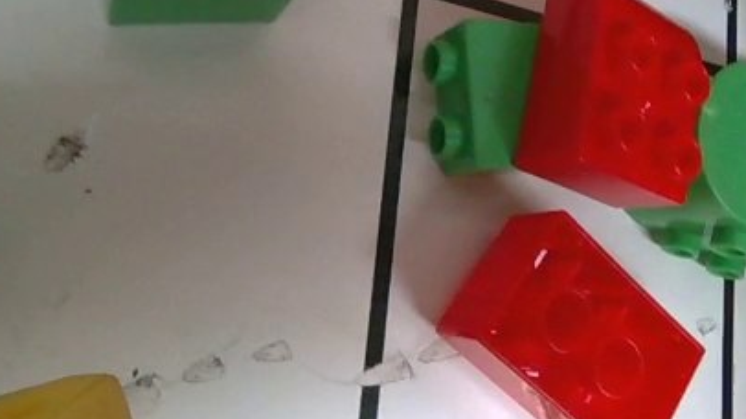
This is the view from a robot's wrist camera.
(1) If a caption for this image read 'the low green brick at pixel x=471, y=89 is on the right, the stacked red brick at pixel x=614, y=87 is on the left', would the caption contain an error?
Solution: Yes.
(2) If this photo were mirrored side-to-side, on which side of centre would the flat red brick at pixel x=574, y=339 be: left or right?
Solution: Left.
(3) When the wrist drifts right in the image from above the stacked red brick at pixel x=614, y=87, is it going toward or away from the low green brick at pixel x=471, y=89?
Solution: Away from.
